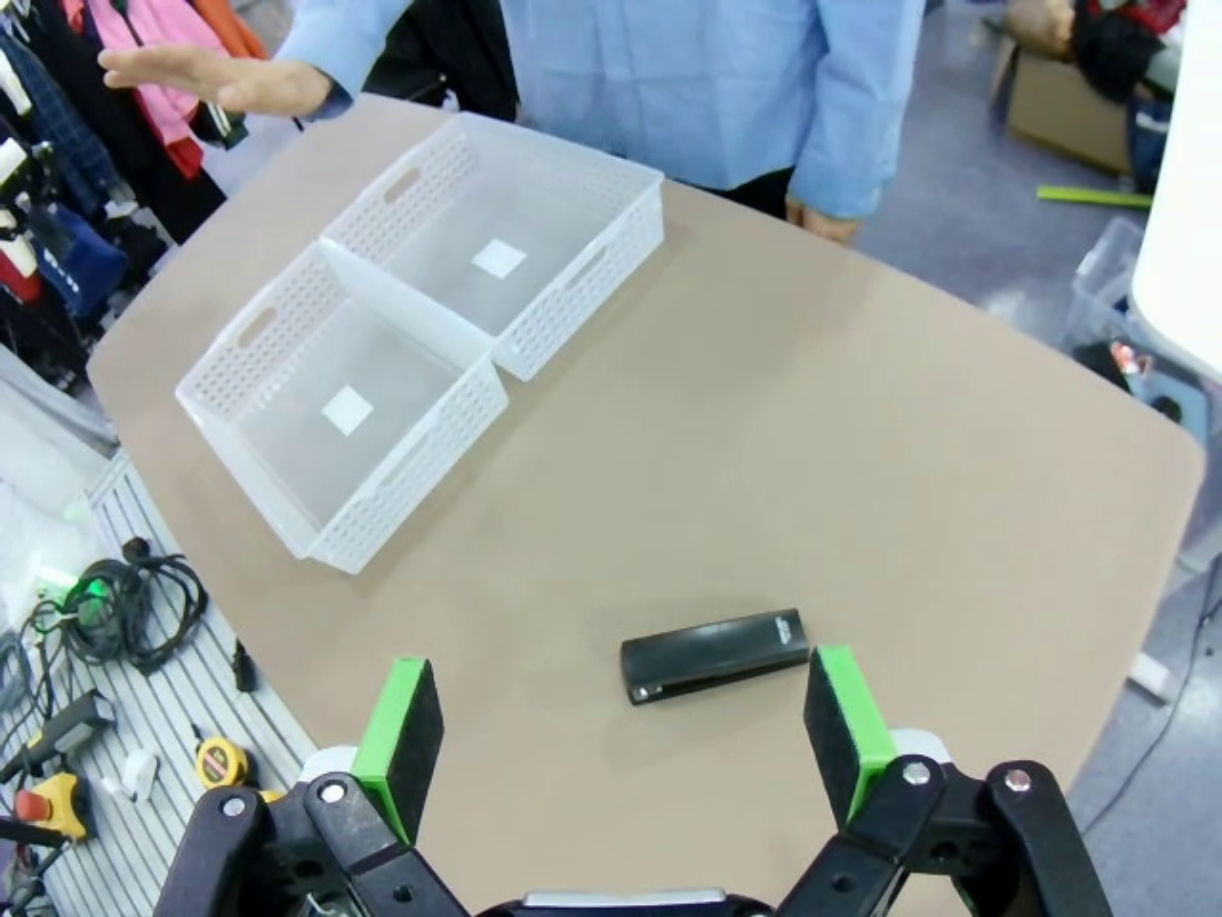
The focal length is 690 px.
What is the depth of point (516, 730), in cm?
44.9
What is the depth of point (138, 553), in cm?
75.9
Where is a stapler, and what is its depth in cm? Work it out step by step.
Pixel: (716, 656)
Opposite edges: (621, 675), (804, 638)
Size in pixels = √((804 − 621)² + (675 − 638)²) = 187 px
Real size ≈ 11.3 cm
Distance = focal length × real size ÷ size in pixels = 690 × 11.3 ÷ 187 = 41.7 cm
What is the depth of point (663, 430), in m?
0.53
